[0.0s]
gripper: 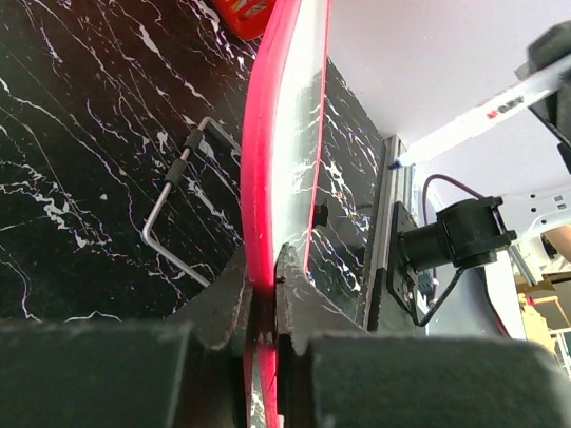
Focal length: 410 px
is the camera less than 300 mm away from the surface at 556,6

No.

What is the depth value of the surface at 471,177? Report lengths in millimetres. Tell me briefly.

Estimated at 892 mm.

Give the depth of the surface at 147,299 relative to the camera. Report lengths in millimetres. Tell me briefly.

269 mm, roughly.

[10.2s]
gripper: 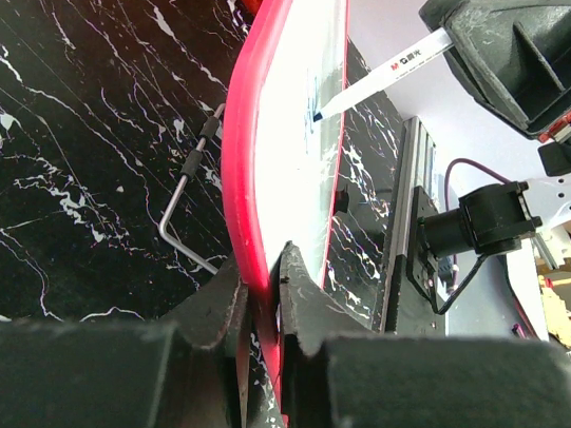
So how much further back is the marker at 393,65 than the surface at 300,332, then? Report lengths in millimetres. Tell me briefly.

It's 112 mm deeper.

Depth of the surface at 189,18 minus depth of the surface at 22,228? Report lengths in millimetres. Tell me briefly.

It's 164 mm deeper.

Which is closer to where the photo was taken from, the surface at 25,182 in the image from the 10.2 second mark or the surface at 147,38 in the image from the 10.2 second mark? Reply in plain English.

The surface at 25,182 in the image from the 10.2 second mark, by the look of it.

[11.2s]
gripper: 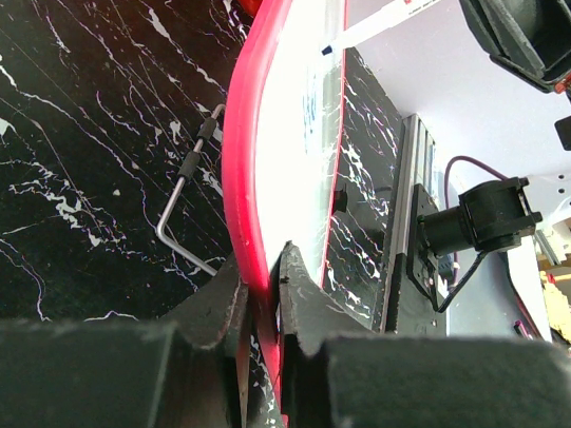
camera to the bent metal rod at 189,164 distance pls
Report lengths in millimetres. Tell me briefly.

318 mm from the camera.

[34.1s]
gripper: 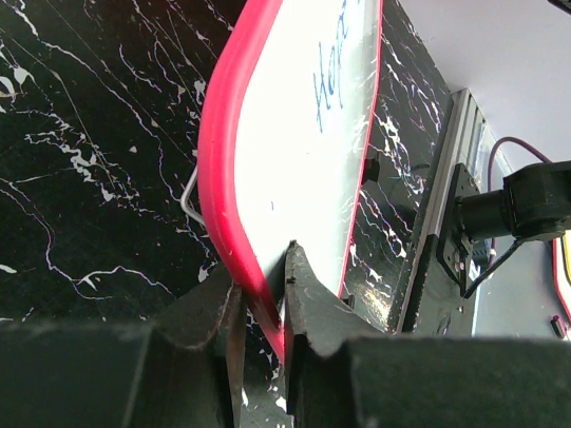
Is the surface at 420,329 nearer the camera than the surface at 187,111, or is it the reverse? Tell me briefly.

The surface at 187,111 sits closer.

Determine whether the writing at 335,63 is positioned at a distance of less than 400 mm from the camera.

Yes.

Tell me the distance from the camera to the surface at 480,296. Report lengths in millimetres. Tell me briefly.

Maybe 597 mm.

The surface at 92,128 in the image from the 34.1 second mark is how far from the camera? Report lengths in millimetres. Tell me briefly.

246 mm, roughly.

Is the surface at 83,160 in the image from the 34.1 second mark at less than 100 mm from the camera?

No.

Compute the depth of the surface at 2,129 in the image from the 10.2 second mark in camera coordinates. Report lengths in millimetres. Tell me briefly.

I'd say 218 mm.

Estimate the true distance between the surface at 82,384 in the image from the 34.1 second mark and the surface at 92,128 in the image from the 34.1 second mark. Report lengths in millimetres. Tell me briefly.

It comes to 247 mm.

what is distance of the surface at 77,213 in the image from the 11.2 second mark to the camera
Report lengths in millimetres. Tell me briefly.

238 mm, roughly.

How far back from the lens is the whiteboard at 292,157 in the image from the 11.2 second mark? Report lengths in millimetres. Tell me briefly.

Approximately 144 mm.

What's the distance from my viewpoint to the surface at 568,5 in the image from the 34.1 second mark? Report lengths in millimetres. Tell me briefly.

That's 234 mm.

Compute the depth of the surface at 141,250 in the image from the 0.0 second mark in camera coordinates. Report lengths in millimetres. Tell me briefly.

279 mm.

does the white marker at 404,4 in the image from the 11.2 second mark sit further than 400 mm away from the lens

No.

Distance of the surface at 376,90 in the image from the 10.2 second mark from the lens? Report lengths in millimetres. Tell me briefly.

Close to 196 mm.

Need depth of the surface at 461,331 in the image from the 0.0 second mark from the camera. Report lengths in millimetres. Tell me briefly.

731 mm, roughly.

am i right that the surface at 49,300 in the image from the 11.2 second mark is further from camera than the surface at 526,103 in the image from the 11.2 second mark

No.

